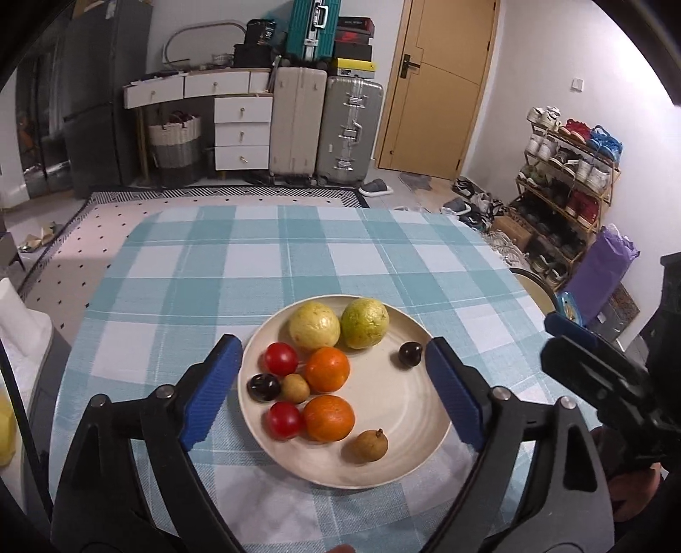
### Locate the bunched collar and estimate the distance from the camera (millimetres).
Bunched collar not visible.

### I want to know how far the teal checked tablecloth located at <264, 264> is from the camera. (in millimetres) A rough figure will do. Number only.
355

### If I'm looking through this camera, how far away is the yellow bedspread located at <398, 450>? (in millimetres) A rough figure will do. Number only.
Not in the image.

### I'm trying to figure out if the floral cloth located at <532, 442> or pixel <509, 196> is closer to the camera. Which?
No floral cloth in view.

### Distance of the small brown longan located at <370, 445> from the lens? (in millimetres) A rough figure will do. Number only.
170

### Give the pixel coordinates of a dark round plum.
<410, 353>

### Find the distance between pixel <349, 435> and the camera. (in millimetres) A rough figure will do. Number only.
196

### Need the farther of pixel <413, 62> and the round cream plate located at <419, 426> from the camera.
pixel <413, 62>

